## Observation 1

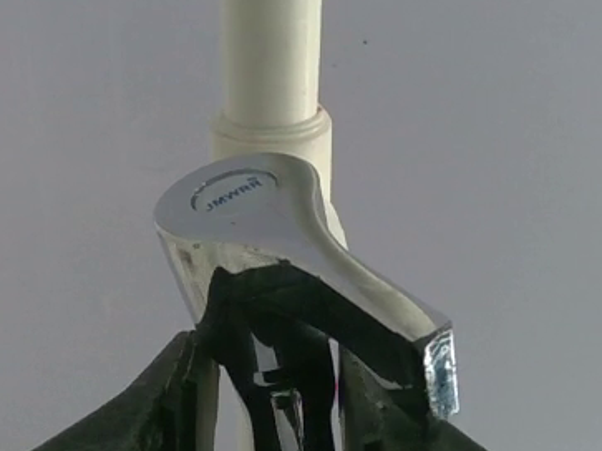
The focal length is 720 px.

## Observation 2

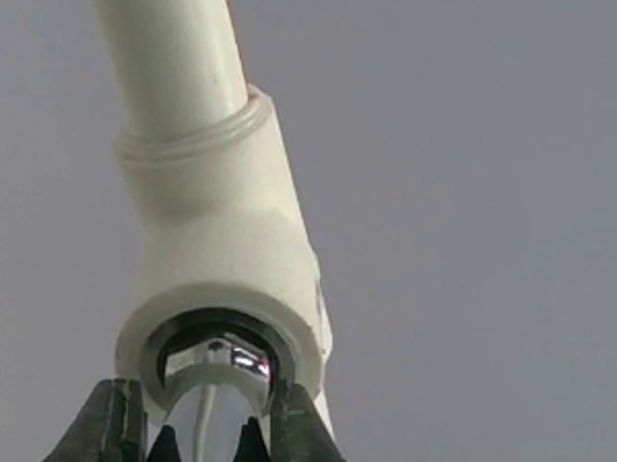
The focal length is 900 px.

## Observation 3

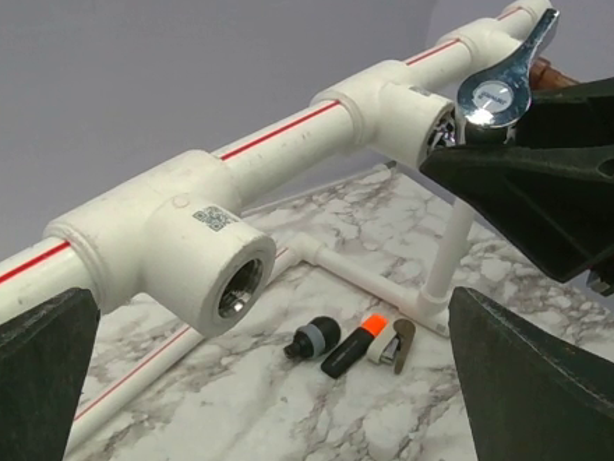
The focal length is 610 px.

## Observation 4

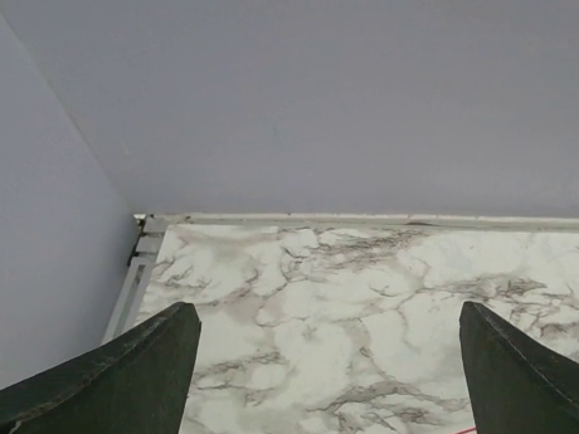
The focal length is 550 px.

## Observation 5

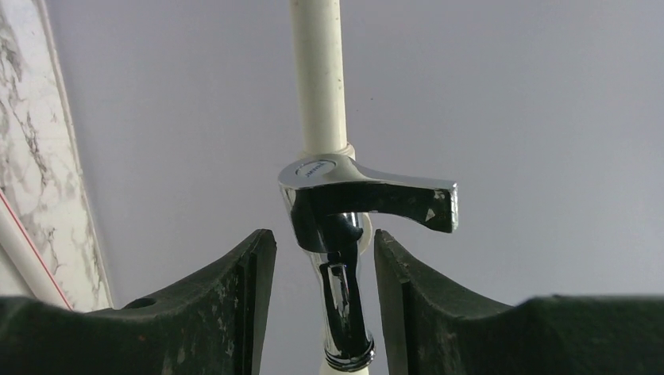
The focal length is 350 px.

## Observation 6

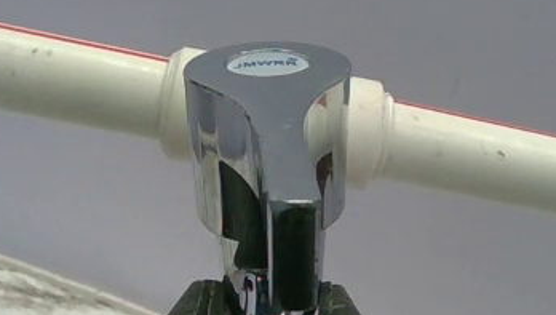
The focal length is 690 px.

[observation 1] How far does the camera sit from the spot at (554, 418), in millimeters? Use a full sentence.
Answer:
The distance between the lens and the spot at (554, 418) is 654 millimeters.
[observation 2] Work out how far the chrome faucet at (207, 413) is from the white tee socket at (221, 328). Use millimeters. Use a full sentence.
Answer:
The distance separating the chrome faucet at (207, 413) and the white tee socket at (221, 328) is roughly 20 millimeters.
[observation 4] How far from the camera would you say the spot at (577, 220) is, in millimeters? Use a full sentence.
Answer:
In camera coordinates, the spot at (577, 220) has a depth of 585 millimeters.
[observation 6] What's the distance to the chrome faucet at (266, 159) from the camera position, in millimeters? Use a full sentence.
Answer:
The chrome faucet at (266, 159) is at a depth of 110 millimeters.
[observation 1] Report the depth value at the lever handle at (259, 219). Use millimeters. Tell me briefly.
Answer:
The lever handle at (259, 219) sits 123 millimeters from the camera.
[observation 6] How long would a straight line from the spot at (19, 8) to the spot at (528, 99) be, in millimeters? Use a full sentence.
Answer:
distance from the spot at (19, 8) to the spot at (528, 99) is roughly 472 millimeters
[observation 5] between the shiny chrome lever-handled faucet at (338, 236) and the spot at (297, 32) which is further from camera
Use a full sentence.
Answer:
Between the spot at (297, 32) and the shiny chrome lever-handled faucet at (338, 236), the one that lies farther from the camera is the spot at (297, 32).
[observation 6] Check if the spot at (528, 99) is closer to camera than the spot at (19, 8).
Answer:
Yes
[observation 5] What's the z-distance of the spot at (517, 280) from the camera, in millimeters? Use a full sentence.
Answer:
Measured from the camera, the spot at (517, 280) is 649 millimeters away.
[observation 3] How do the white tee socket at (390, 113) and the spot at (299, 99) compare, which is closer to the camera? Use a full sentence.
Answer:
Of the two, the white tee socket at (390, 113) and the spot at (299, 99), the one nearest the camera is the white tee socket at (390, 113).
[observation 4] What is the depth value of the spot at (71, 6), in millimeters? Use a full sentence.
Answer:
The spot at (71, 6) has a depth from the camera of 490 millimeters.
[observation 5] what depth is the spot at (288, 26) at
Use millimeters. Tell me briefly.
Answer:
The spot at (288, 26) sits 561 millimeters from the camera.
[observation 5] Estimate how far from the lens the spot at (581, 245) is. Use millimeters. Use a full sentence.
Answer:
The range from the camera to the spot at (581, 245) is 637 millimeters.
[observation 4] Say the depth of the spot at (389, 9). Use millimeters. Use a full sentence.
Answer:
Looking through the camera, the spot at (389, 9) is about 434 millimeters away.
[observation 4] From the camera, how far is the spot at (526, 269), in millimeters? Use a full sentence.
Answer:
Relative to the camera, the spot at (526, 269) sits at a depth of 558 millimeters.
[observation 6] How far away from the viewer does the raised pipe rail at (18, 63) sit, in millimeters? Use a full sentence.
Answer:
The camera is separated from the raised pipe rail at (18, 63) by 197 millimeters.
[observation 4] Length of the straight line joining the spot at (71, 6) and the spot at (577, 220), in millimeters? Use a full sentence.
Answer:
The spot at (71, 6) and the spot at (577, 220) are 548 millimeters apart.
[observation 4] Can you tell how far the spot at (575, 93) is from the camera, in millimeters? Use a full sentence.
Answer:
The estimated depth of the spot at (575, 93) from the camera is 461 millimeters.
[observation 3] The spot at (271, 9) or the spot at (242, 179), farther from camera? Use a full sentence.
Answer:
For the spot at (271, 9) versus the spot at (242, 179), the deeper object is the spot at (271, 9).
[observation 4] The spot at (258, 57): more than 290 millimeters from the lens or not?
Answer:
Yes
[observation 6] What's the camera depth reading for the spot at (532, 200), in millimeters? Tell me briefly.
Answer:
The scene depth at the spot at (532, 200) is 210 millimeters.
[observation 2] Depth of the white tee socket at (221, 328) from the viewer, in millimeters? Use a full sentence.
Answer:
The z-distance from the camera to the white tee socket at (221, 328) is 148 millimeters.
